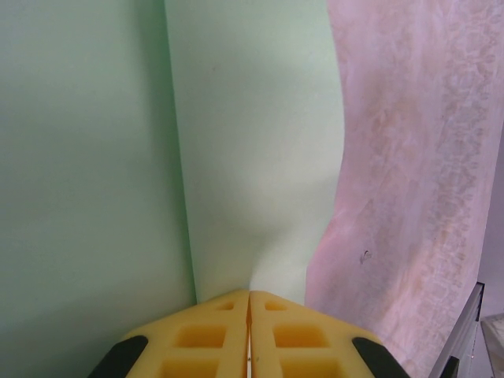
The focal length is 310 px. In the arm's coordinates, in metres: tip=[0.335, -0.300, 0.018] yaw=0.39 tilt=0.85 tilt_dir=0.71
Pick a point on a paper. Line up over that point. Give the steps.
Paper: at (252, 157)
Where the gripper would land: (239, 299)
Error right in the image ≈ 0.005 m
Error up in the image ≈ 0.043 m
Image right, in the arm's axes = (cos(yaw), sin(yaw)) = (cos(0.39), sin(0.39)) = (0.925, 0.380)
Image up, in the arm's axes = (-sin(yaw), cos(yaw)) = (-0.380, 0.925)
Move = error right * image right + error up * image up = 0.005 * (0.925, 0.380) + 0.043 * (-0.380, 0.925) = (-0.012, 0.042) m
Goal = tip + move = (0.335, -0.300) + (-0.012, 0.042) = (0.323, -0.258) m
Length of the move = sqrt((-0.012)^2 + 0.042^2) = 0.044 m
Lined up to begin with (within 0.02 m)? 0.044 >= 0.02, so no
